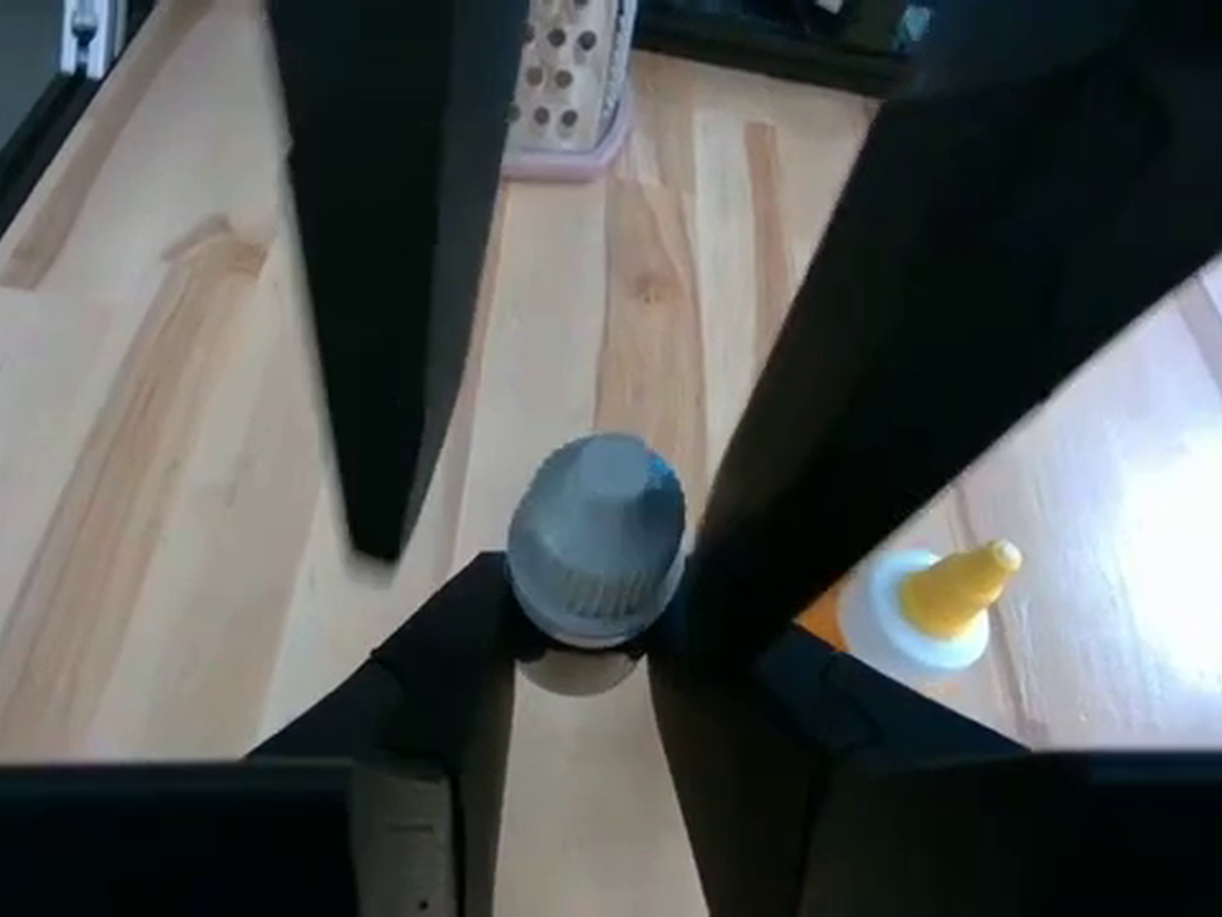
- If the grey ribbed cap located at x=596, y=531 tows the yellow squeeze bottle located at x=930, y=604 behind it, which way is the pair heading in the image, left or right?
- left
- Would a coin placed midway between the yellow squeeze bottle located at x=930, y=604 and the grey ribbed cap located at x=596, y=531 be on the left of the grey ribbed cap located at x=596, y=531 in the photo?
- no
